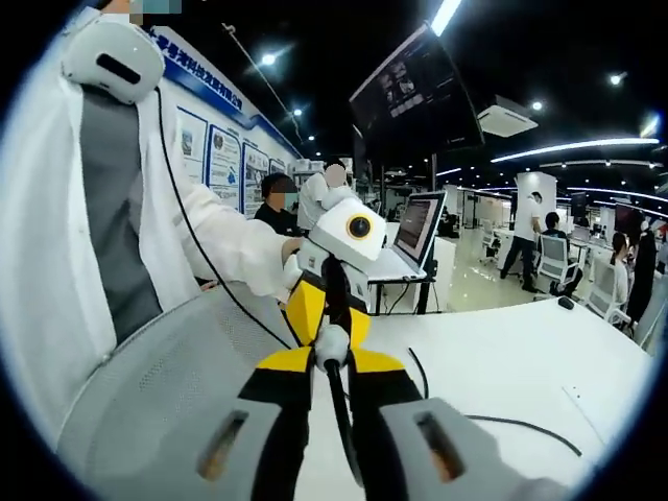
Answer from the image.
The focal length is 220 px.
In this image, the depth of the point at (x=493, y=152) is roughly 3.5 metres.
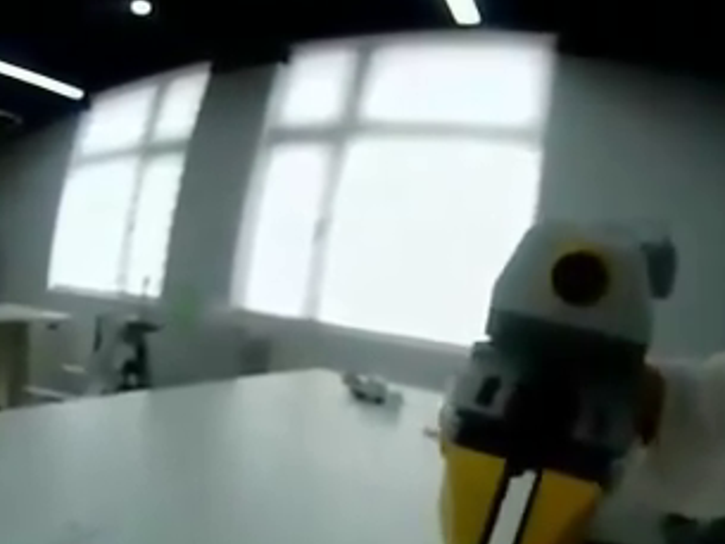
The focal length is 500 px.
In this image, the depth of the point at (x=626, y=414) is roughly 0.2 metres.
